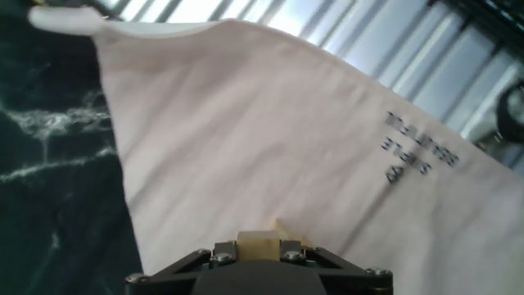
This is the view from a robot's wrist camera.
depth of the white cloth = 356 millimeters.
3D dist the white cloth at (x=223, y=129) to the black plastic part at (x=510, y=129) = 252 millimeters.
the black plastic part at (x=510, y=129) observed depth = 316 millimeters.
